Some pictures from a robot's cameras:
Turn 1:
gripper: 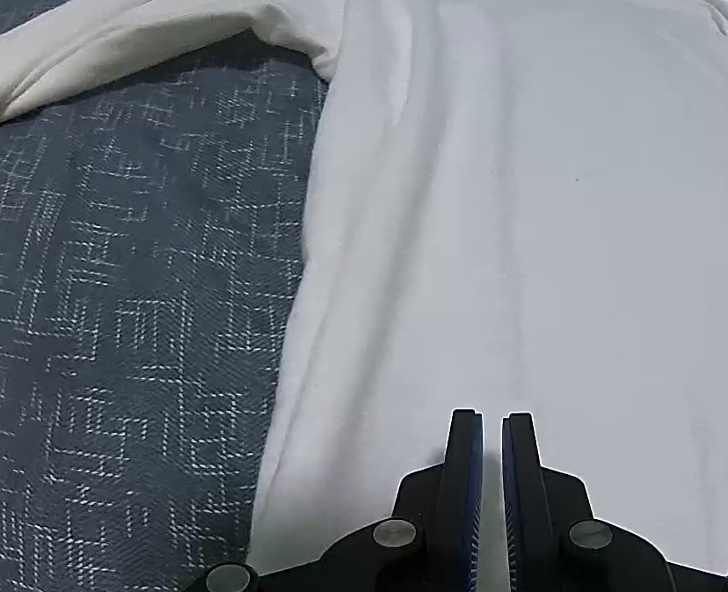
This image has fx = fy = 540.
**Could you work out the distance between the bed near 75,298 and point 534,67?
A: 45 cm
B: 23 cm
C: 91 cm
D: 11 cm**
B

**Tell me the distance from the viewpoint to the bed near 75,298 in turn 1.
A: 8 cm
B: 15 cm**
B

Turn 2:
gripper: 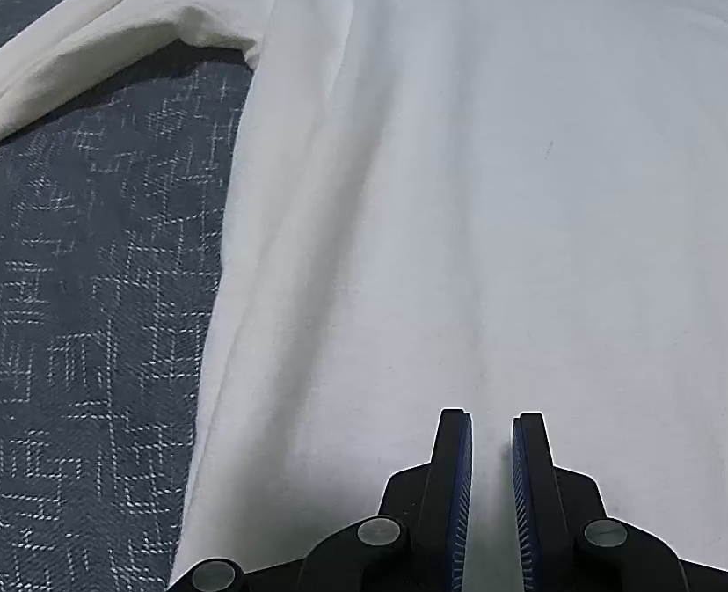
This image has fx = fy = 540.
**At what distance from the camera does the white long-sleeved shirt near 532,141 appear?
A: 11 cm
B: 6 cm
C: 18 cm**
C

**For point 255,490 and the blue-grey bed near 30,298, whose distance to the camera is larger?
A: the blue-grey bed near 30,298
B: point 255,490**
A

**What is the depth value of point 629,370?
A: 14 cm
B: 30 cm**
A

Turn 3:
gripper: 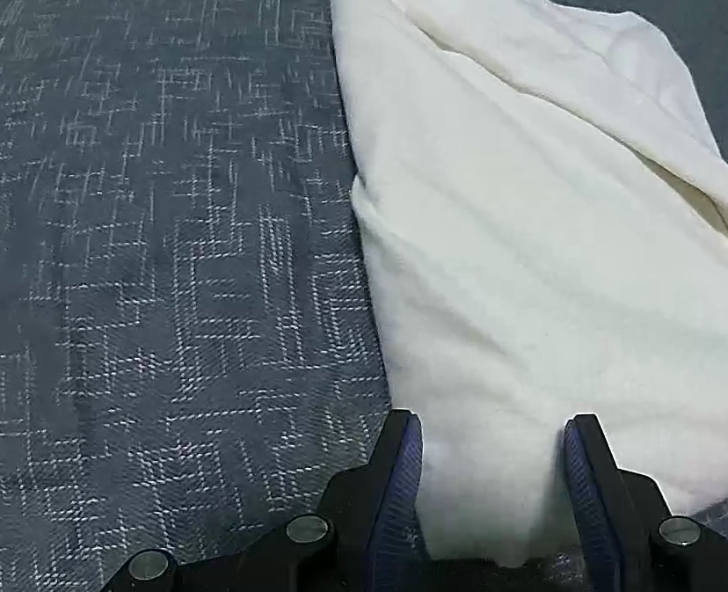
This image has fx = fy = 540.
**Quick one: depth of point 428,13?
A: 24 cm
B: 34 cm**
A

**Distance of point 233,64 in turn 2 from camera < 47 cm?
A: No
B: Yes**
B

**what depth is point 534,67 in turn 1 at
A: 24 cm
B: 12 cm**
A

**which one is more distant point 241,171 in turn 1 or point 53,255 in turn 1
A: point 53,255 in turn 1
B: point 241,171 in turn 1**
B

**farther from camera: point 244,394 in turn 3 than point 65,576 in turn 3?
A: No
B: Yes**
B

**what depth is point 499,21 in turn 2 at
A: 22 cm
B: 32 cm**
A

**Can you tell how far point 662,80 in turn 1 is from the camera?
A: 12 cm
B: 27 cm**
B

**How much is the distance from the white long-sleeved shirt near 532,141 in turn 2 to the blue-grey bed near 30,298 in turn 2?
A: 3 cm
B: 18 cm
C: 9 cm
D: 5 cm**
B

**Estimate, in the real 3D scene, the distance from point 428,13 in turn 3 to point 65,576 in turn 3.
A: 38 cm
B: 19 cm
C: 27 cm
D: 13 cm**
C

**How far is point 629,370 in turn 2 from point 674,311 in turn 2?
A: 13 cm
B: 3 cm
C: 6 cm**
B

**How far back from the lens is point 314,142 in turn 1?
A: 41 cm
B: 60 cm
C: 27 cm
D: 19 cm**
D

